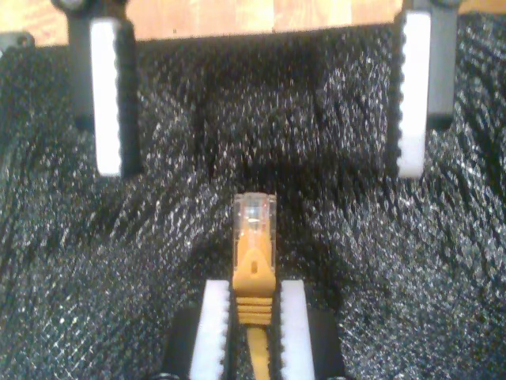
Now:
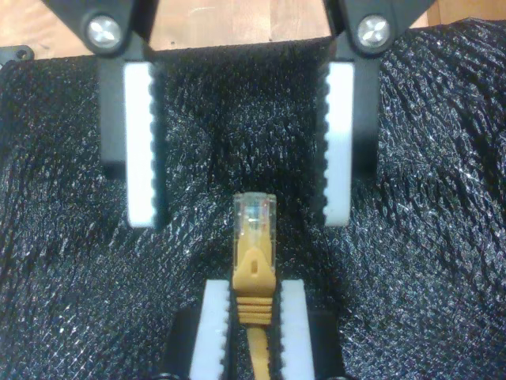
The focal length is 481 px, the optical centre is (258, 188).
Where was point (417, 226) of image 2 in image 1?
[418, 221]
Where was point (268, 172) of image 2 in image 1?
[270, 165]
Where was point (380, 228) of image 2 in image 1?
[381, 222]
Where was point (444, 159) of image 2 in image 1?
[447, 154]
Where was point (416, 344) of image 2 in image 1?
[415, 339]
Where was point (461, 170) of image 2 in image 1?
[463, 165]
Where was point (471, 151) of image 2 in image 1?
[474, 146]
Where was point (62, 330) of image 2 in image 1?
[62, 321]
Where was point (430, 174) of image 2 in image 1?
[432, 169]
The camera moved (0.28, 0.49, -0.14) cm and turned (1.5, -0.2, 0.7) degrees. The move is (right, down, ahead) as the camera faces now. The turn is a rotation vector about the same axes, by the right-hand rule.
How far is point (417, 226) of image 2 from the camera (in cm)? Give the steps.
In image 1: (418, 221)
Lens distortion: small
Corrected for the turn = (418, 221) rotated by (-1.5, 0.2, -0.7) degrees = (421, 232)
Parallax in y = 232 - 226 = 6 px, too small to triangulate
Depth by eye ≈ 41.0 cm
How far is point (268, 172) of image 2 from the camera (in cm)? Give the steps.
In image 1: (270, 165)
Lens distortion: small
Corrected for the turn = (270, 165) rotated by (-1.5, 0.2, -0.7) degrees = (271, 177)
Parallax in y = 177 - 172 = 5 px, too small to triangulate
Depth by eye ≈ 42.7 cm
